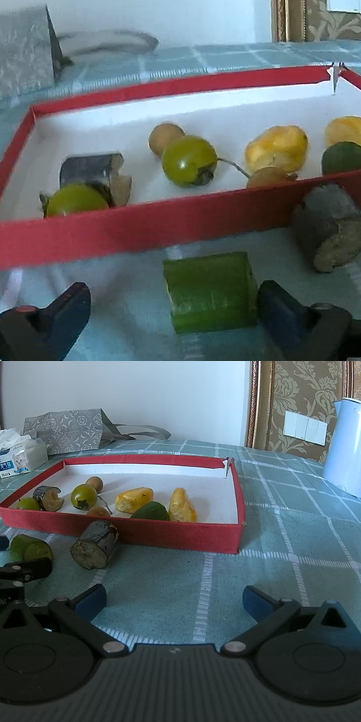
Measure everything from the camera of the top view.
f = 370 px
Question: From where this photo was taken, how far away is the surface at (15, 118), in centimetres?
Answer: Close to 41.1 cm.

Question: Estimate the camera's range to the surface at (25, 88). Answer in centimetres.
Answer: Close to 46.7 cm.

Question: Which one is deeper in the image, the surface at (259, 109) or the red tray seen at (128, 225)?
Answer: The surface at (259, 109).

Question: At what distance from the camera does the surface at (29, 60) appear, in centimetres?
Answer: It's roughly 46.8 cm from the lens.

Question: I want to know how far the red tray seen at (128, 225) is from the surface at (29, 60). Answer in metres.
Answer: They're about 0.388 m apart.

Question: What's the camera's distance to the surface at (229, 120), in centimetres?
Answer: About 33.4 cm.

